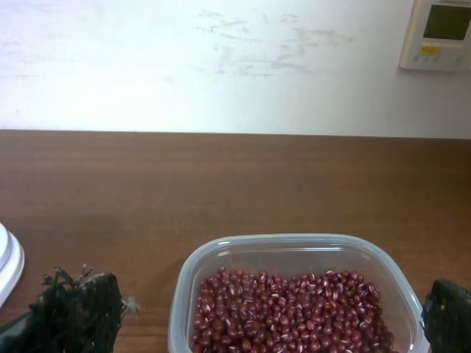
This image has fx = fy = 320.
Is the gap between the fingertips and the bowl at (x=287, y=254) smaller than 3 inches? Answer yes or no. No.
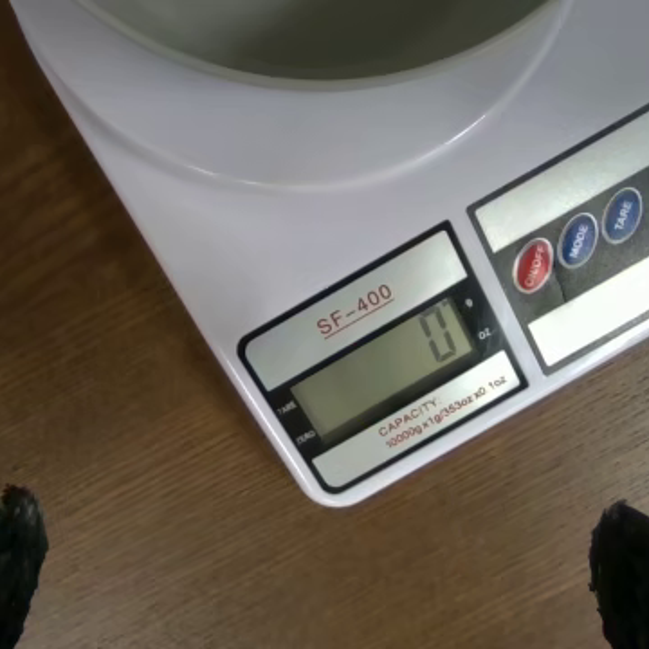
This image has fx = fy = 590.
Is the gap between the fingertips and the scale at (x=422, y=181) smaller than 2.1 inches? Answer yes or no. No.
